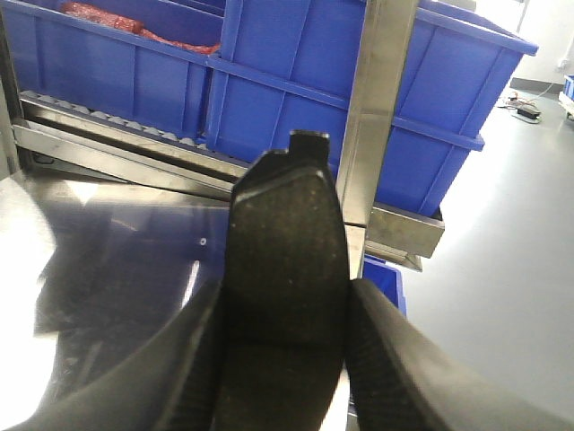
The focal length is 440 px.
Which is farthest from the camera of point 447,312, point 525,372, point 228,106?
point 447,312

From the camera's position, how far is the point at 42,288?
53.2 centimetres

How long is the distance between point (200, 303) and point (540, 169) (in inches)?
136.06

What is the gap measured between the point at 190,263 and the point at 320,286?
0.51 m

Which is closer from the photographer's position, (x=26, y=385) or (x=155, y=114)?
(x=26, y=385)

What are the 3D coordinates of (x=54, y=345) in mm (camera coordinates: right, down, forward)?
(-243, 149, 466)

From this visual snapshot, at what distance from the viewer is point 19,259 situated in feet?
1.87

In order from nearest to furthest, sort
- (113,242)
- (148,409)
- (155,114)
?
(148,409) → (113,242) → (155,114)

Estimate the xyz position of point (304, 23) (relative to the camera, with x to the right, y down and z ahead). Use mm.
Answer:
(26, -274, 681)

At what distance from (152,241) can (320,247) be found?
0.56 metres

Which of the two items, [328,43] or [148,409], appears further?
[328,43]

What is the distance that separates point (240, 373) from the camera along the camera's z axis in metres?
0.11

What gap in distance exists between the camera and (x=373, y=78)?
0.61 metres

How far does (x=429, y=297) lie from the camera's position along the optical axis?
1846 mm

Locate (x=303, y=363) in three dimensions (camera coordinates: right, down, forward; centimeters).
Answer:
(0.4, 4.1, 11.5)

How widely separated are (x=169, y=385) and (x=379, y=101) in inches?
23.39

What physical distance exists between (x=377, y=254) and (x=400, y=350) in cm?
76.3

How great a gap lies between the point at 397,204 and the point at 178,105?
448 millimetres

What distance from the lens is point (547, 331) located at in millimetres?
1731

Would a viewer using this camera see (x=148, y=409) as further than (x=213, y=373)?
No

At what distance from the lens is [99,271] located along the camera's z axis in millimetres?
568

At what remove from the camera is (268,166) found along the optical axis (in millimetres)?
111

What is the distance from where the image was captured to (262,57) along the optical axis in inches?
28.36
